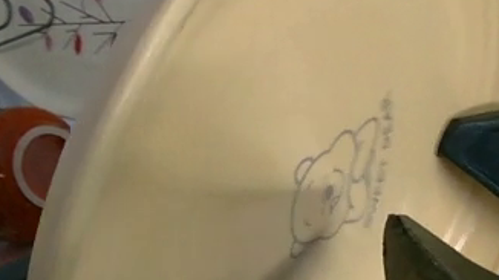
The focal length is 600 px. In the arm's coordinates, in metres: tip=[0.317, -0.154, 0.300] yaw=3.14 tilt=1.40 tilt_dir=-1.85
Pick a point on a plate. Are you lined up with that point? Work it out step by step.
Plate: pixel (294, 179)
Where the gripper would land if lowered vertically: (252, 223)
Gap right in the picture ≈ 0.000 m
Gap up in the picture ≈ 0.009 m
Picture right, in the arm's axes = (cos(yaw), sin(yaw)) = (cos(3.14), sin(3.14)) = (-1.000, 0.002)
Picture up, in the arm's axes = (-sin(yaw), cos(yaw)) = (-0.002, -1.000)
Move = gap right × picture right + gap up × picture up = 0.000 × (-1.000, 0.002) + 0.009 × (-0.002, -1.000) = (0.000, -0.009) m
New position = tip + move = (0.317, -0.154) + (0.000, -0.009) = (0.317, -0.163) m
Length of the move = √(0.000² + (-0.009)²) = 0.009 m
Lined up (within 0.02 m)? 0.009 < 0.02, so yes
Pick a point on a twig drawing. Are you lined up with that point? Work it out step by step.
Twig drawing: pixel (77, 23)
Where the gripper would land if lowered vertically: (252, 223)
Gap right in the picture ≈ 0.086 m (measured parallel to the ground, though from here the point appears left of the landing spot)
Gap up in the picture ≈ 0.173 m
Picture right, in the arm's axes = (cos(yaw), sin(yaw)) = (cos(3.14), sin(3.14)) = (-1.000, 0.002)
Picture up, in the arm's axes = (-sin(yaw), cos(yaw)) = (-0.002, -1.000)
Move = gap right × picture right + gap up × picture up = 0.086 × (-1.000, 0.002) + 0.173 × (-0.002, -1.000) = (-0.086, -0.173) m
New position = tip + move = (0.317, -0.154) + (-0.086, -0.173) = (0.231, -0.327) m
Length of the move = √((-0.086)² + (-0.173)²) = 0.193 m
Lined up (within 0.02 m)? 0.193 ≥ 0.02, so no
